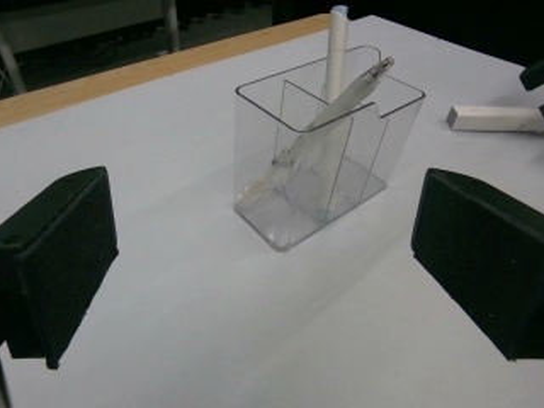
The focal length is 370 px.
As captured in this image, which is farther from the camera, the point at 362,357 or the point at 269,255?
the point at 269,255

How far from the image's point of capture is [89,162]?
0.320 m

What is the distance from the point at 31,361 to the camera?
0.635 feet

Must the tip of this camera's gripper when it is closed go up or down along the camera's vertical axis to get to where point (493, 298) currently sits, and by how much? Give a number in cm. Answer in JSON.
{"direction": "down", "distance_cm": 1.8}

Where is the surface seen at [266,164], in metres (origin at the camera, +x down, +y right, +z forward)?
(-0.025, -0.004, 0.231)

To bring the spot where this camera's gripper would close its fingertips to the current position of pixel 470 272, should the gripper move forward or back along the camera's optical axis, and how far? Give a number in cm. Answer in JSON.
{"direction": "back", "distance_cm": 2.4}

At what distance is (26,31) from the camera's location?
1386 millimetres

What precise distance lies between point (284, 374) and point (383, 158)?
16.7cm

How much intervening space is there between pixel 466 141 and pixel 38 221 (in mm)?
407

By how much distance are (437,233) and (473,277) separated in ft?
0.046

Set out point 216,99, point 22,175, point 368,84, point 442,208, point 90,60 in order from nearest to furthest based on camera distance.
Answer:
point 442,208 → point 368,84 → point 22,175 → point 216,99 → point 90,60

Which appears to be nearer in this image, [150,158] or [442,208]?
[442,208]

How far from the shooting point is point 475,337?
234mm

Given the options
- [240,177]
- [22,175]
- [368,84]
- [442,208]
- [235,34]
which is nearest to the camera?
[442,208]

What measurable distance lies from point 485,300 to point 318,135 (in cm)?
13.6

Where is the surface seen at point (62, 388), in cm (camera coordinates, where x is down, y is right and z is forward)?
(9.9, -11.2, 18.6)

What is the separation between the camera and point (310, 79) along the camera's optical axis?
26.7 centimetres

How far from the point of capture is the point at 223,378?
0.200m

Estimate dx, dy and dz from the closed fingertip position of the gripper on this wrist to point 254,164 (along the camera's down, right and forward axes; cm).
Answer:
(-2.8, -1.2, 13.0)

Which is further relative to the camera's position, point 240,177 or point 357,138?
point 240,177

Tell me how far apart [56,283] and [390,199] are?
0.940 feet

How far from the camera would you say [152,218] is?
280 mm

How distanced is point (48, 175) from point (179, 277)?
16.3 centimetres

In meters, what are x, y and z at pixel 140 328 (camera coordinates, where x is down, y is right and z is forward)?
(0.075, -0.079, 0.215)

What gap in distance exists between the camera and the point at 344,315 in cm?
23.6

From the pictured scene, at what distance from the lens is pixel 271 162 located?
226 mm

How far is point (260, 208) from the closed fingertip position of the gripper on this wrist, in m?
0.149
